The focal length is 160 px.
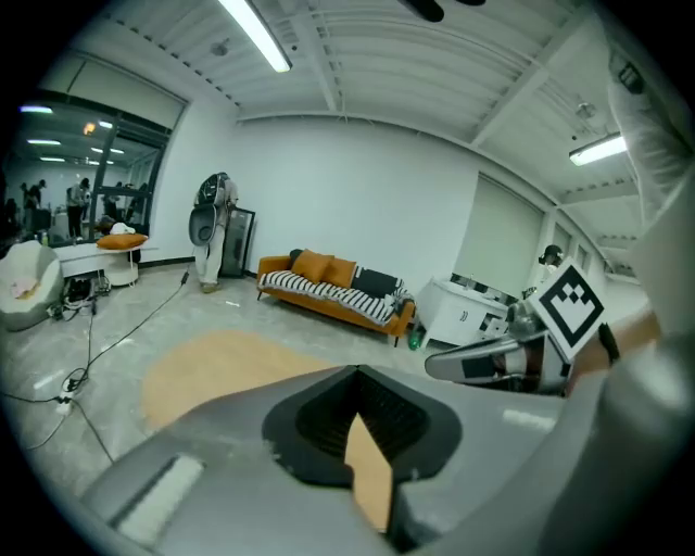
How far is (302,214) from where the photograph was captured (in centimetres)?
203.7

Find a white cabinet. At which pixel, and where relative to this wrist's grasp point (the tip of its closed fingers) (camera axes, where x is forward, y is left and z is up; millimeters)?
(467, 310), offset (1436, -1260, -274)

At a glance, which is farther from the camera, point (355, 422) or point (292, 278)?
point (292, 278)

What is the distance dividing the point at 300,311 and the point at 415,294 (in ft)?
4.699

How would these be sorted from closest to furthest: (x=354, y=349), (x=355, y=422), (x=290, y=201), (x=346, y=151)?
(x=355, y=422) < (x=354, y=349) < (x=346, y=151) < (x=290, y=201)

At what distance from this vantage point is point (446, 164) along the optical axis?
1.618 meters

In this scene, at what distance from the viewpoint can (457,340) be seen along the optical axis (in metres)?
1.633

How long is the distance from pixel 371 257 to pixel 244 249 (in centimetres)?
182.0

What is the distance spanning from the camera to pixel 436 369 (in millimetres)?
148

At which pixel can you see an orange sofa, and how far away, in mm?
(337,283), 1844 mm

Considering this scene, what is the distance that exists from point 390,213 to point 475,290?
61.37 inches

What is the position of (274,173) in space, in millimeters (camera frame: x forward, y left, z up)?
(1970, 1089, 1525)

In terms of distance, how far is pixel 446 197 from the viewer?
1.710 metres

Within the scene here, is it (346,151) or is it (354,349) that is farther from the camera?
(346,151)

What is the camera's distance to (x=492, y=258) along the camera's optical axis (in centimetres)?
181.0

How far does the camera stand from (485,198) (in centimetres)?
167.1

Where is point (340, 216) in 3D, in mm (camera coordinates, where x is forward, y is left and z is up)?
(1972, 128, 795)

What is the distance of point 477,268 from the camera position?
1.874 meters

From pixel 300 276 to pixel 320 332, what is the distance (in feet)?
2.230
